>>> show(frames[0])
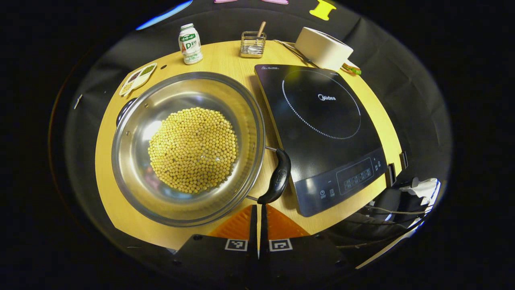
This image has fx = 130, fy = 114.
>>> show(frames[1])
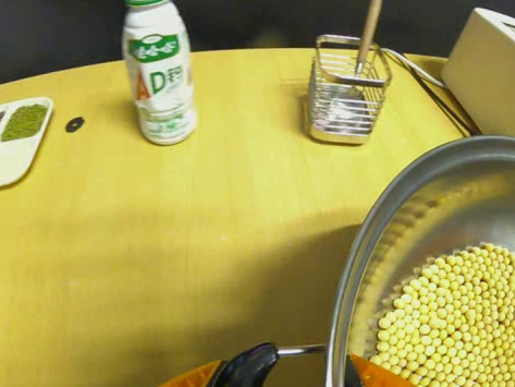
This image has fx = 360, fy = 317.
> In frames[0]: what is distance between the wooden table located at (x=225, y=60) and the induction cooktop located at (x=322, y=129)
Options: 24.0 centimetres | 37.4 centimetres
37.4 centimetres
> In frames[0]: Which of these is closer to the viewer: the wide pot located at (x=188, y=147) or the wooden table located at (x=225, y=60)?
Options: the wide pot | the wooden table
the wide pot
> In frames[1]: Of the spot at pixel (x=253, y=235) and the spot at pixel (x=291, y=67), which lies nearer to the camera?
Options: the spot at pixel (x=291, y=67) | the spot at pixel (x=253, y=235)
the spot at pixel (x=253, y=235)
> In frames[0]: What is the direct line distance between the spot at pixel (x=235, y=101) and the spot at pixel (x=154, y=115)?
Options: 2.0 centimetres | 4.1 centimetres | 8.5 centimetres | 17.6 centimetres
17.6 centimetres
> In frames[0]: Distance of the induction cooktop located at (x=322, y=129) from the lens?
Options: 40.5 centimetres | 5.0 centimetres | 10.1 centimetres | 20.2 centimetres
20.2 centimetres
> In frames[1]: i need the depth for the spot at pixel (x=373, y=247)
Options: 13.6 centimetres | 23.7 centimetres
13.6 centimetres
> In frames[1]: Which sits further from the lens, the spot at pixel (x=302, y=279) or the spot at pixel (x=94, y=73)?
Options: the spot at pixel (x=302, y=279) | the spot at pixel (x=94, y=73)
the spot at pixel (x=94, y=73)
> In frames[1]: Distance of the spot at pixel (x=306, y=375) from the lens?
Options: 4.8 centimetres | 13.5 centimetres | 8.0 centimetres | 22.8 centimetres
22.8 centimetres
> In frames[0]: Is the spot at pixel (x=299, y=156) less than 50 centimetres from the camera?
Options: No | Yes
Yes
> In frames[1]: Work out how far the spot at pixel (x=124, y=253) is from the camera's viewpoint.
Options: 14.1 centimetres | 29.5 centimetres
29.5 centimetres
